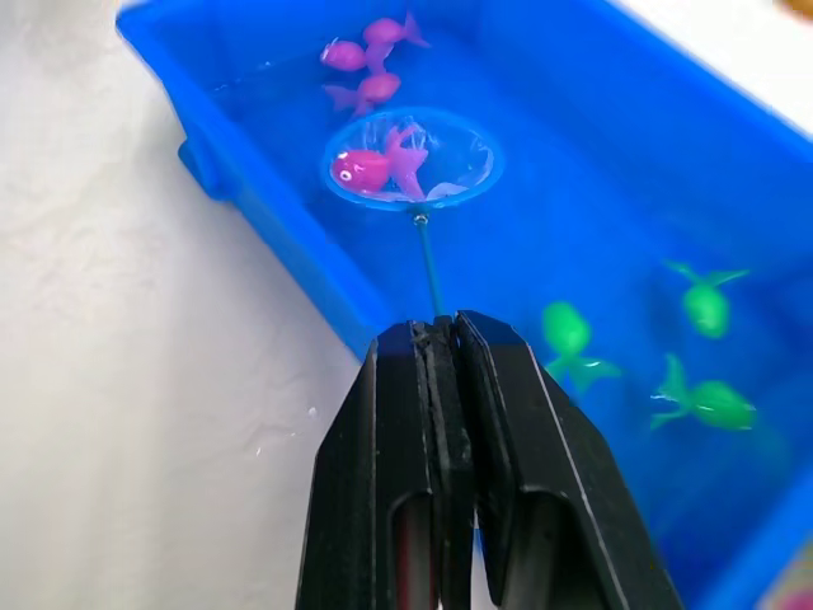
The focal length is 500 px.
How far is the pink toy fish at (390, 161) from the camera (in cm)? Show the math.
Actual size ≈ 3.7 cm
Edge pixels: (337, 158), (422, 163)
Apparent size = √((422 − 337)² + (163 − 158)²) = 85 px
Distance = focal length × actual size ÷ apparent size = 500 × 3.7 ÷ 85 = 21.8 cm
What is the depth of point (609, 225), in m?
0.25
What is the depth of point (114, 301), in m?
0.23
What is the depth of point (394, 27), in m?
0.27
